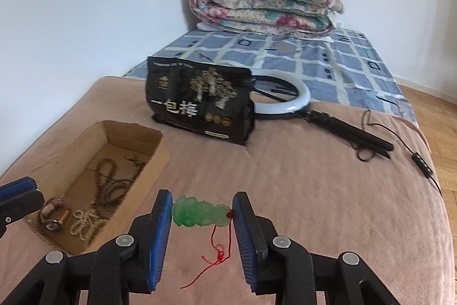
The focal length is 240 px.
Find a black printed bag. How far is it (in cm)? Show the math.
Pixel: (204, 99)
Edges: (195, 132), (205, 63)
Apparent size = √((205 − 195)² + (132 − 63)²) = 70 px
True size ≈ 14.4 cm
Depth = focal length × true size / apparent size = 240 × 14.4 / 70 = 49.4 cm
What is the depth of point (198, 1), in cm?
105.0
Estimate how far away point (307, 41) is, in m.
0.972
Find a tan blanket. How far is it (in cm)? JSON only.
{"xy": [302, 177], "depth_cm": 38.3}
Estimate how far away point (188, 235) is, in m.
0.323
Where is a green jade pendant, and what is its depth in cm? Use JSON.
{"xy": [189, 212], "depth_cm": 12.9}
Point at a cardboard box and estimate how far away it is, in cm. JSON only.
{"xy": [68, 177], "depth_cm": 40.1}
